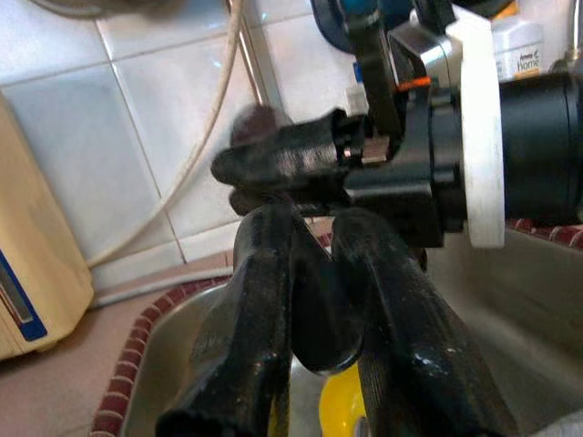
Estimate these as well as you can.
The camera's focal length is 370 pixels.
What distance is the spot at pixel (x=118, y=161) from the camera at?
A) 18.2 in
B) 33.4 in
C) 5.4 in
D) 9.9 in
A)
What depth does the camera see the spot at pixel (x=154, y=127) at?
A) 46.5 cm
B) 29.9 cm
A)
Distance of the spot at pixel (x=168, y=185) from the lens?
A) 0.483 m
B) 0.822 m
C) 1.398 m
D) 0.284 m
A)
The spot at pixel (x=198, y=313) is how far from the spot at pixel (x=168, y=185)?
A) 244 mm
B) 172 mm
B)
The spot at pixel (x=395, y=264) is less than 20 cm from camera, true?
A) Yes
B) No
A)
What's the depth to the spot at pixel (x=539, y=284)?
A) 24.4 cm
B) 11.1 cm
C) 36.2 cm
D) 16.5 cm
C)
